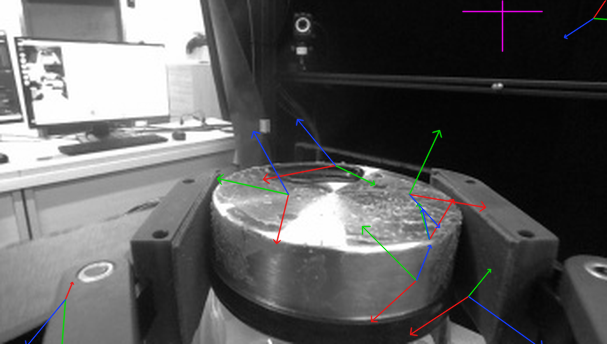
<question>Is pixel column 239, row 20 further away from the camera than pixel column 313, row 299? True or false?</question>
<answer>True.</answer>
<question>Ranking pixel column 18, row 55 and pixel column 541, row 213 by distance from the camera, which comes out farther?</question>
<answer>Pixel column 18, row 55.</answer>
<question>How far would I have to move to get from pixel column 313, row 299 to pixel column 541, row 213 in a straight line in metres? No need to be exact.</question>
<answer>1.3 m.</answer>
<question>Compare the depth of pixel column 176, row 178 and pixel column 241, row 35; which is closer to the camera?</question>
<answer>Pixel column 241, row 35.</answer>
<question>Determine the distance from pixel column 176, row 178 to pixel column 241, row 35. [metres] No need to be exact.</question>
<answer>0.7 m.</answer>
